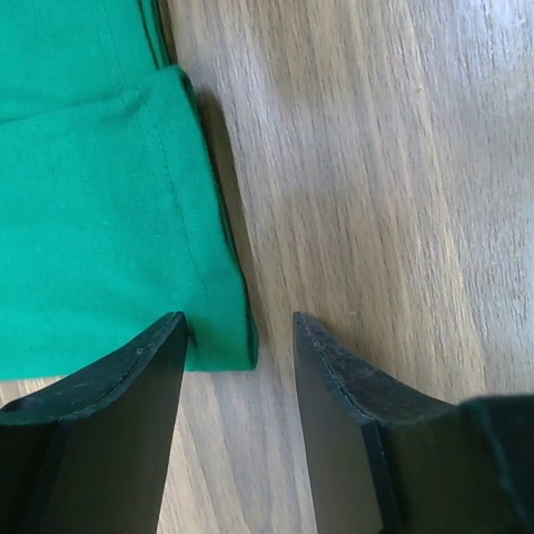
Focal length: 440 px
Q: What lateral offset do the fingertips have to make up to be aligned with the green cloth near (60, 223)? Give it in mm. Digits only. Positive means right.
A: -70
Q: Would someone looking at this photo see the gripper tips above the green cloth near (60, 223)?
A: no
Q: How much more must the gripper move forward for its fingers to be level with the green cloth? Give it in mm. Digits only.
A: 40
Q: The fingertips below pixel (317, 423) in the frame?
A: no
